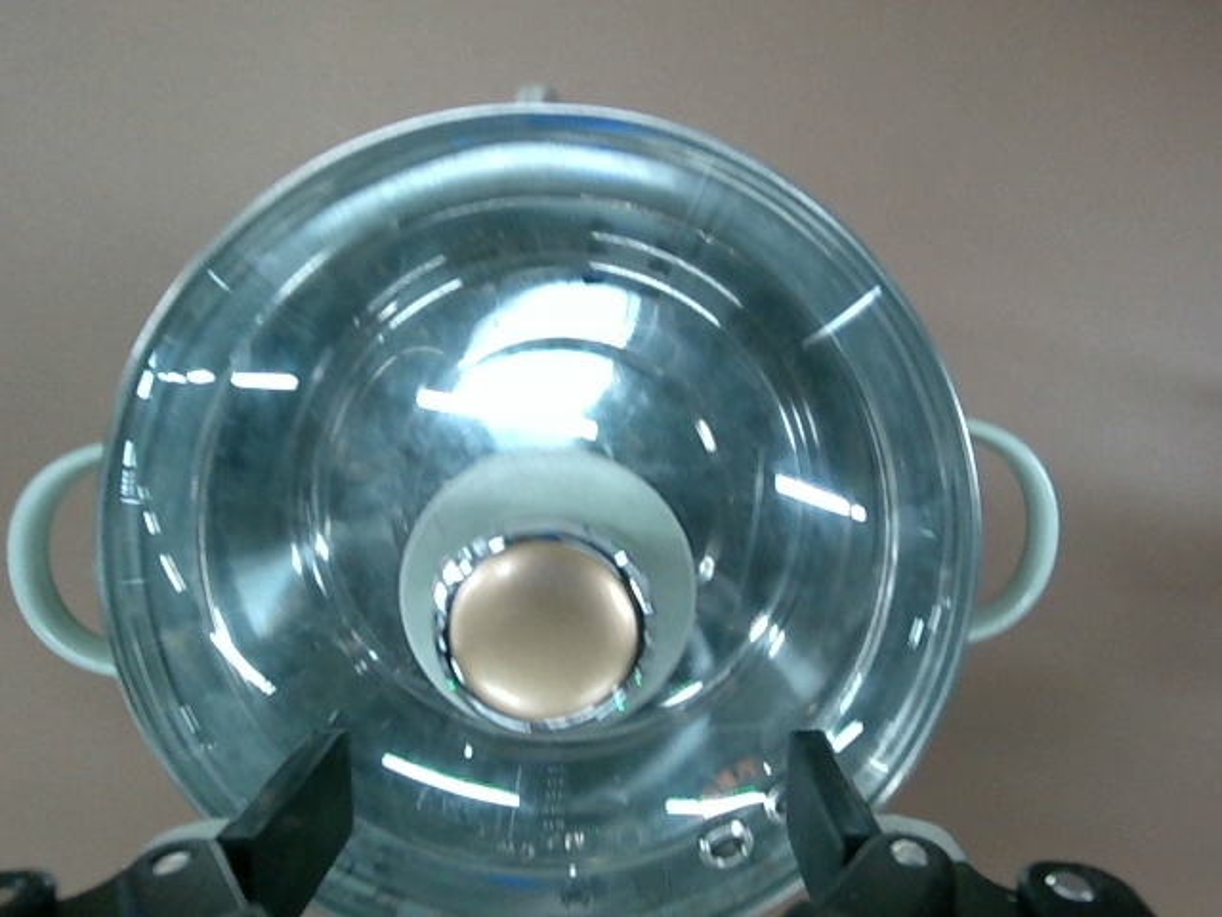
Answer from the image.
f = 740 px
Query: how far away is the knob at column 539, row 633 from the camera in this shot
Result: About 15 cm from the camera.
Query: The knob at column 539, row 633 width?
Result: I'd estimate 4 cm.
